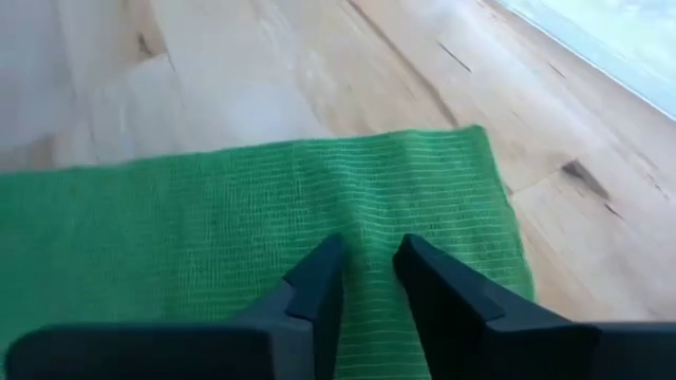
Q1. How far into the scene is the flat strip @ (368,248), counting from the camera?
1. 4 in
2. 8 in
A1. 1

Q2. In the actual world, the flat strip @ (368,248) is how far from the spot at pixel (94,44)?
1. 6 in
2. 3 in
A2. 1

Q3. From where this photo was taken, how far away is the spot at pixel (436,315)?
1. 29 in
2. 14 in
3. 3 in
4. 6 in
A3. 3

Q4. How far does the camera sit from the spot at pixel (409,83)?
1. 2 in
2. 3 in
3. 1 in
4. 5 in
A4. 4

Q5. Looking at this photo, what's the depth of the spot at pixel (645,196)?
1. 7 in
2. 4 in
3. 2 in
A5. 2

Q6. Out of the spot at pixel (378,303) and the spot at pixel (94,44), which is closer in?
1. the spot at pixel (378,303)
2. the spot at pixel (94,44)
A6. 1

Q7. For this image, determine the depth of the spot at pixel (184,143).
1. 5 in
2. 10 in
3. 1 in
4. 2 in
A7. 1

